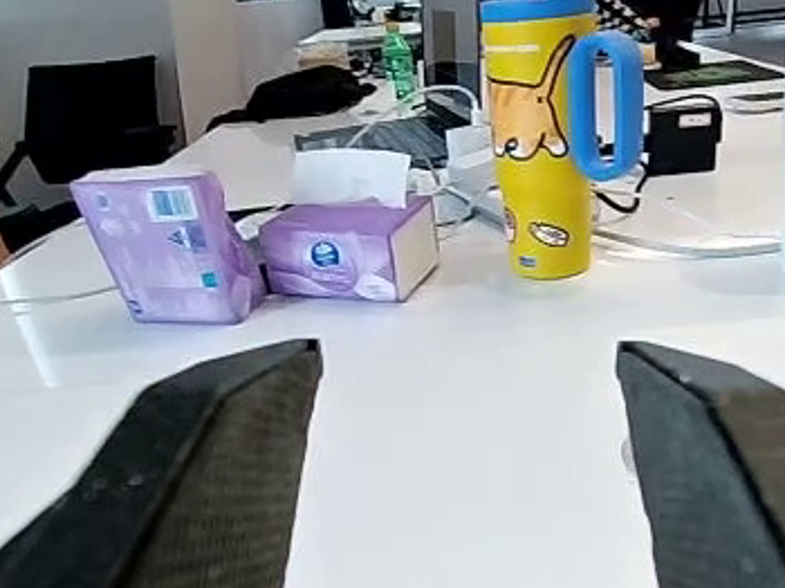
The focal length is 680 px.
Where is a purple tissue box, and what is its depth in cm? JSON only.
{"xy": [173, 252], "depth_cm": 50.9}
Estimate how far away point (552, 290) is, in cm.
53.4
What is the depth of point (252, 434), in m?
0.08
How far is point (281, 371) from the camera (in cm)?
8.4
